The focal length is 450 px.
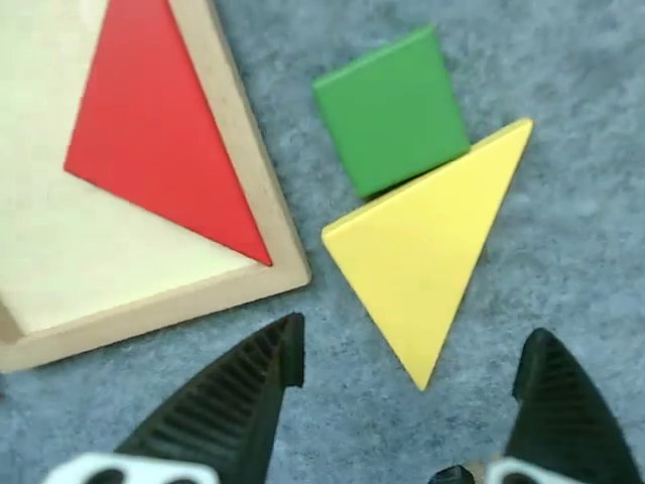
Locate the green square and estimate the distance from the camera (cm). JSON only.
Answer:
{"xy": [392, 106], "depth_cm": 12.4}

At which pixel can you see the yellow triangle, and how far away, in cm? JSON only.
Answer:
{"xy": [423, 252], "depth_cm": 14.0}

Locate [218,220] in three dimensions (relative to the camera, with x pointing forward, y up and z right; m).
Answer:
(0.141, 0.007, -0.036)

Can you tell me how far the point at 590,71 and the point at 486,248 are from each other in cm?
5.9

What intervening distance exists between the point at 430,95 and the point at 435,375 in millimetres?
100

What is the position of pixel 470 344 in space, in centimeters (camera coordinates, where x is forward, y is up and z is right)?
(16.3, -3.6, 4.9)

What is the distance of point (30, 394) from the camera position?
18.2cm

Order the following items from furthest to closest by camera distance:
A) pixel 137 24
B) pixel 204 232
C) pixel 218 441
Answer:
pixel 204 232 > pixel 137 24 > pixel 218 441

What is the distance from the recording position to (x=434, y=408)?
0.570ft

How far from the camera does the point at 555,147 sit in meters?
0.137

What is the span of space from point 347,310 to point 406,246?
1.40 inches

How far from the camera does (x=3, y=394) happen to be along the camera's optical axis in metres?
0.183

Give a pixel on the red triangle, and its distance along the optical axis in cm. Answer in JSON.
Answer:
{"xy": [151, 130], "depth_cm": 13.0}

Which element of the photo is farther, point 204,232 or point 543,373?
point 204,232

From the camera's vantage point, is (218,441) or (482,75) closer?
(218,441)

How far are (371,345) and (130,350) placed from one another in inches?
3.55

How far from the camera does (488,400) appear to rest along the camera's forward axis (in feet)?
0.562

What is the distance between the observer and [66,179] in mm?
145

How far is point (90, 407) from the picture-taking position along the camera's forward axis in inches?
7.20

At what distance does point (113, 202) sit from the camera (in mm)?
147
